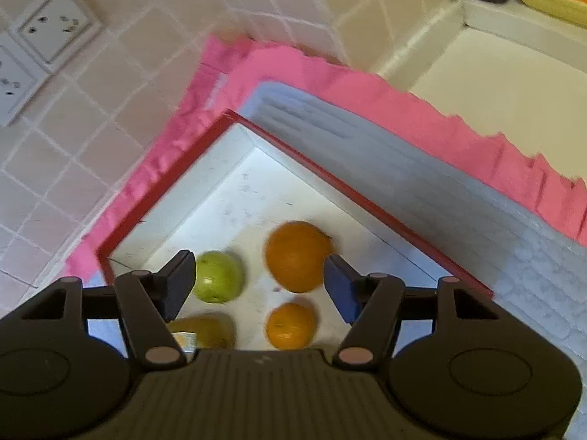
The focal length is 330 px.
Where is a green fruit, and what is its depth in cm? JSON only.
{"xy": [219, 272], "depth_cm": 28.7}
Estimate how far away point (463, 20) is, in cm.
39.0
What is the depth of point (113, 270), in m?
0.349
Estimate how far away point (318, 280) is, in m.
0.249
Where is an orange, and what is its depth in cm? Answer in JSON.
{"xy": [297, 248], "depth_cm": 24.7}
